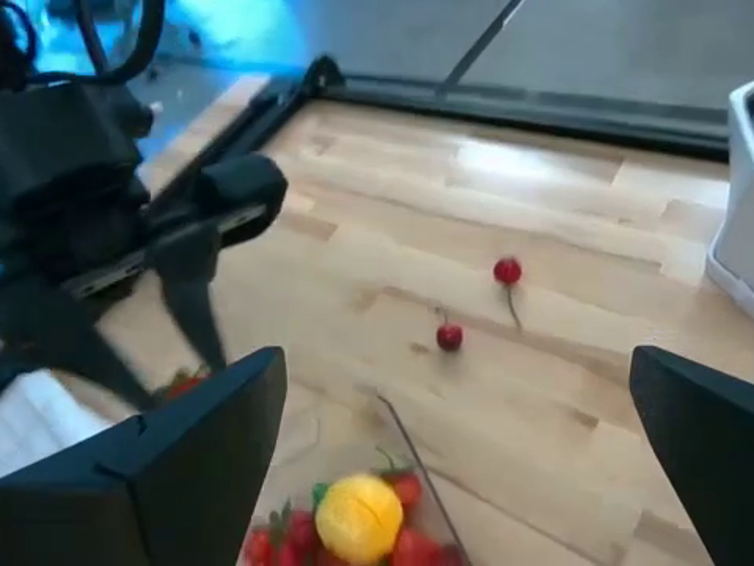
- What's the fingertip-to-target distance if the target is the red fruit at [506, 268]?
1. 58.7 cm
2. 19.2 cm
3. 33.6 cm
- 3
